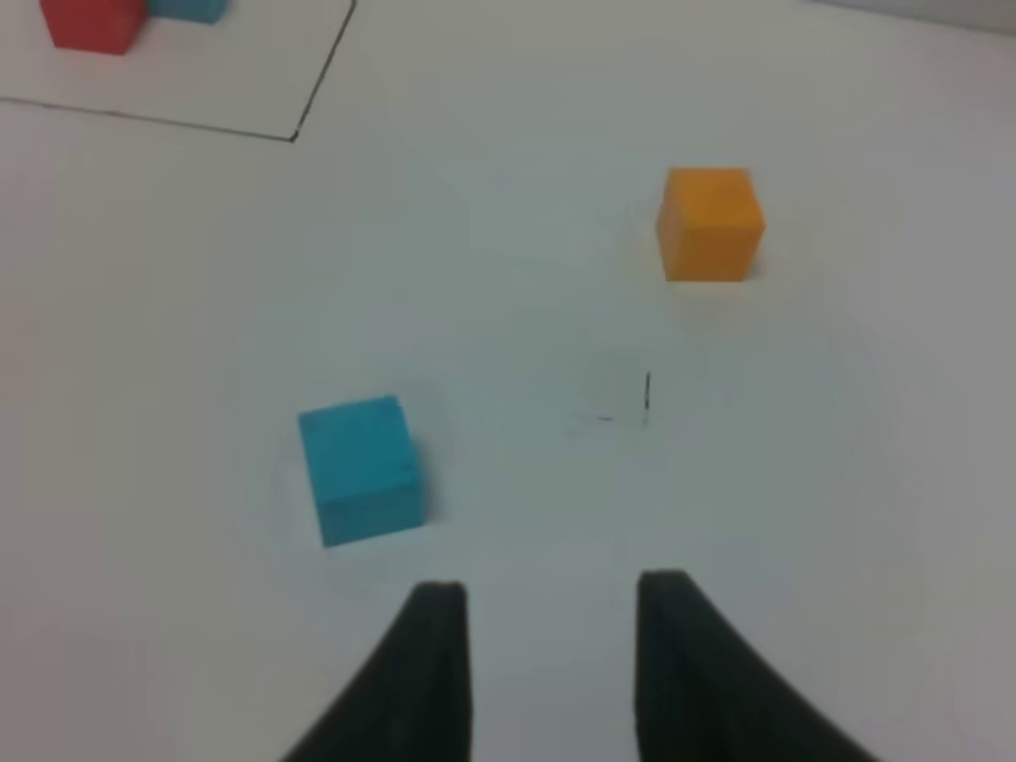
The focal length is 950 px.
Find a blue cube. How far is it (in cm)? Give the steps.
Position in the image: (362, 467)
Edge pixels: (351, 404), (379, 535)
Size in the image = sqrt((379 - 351)**2 + (535 - 404)**2) = 134 px
Actual size ~ 5.4 cm
Depth = focal length * actual size / size in the image = 950 * 5.4 / 134 = 38.3 cm
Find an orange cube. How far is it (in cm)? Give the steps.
Position in the image: (710, 223)
Edge pixels: (710, 169), (710, 281)
Size in the image = 281 - 169 = 112 px
Actual size ~ 5.5 cm
Depth = focal length * actual size / size in the image = 950 * 5.5 / 112 = 46.7 cm
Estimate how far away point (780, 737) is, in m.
0.081
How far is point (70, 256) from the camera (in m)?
0.471
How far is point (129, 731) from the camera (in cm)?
33.7
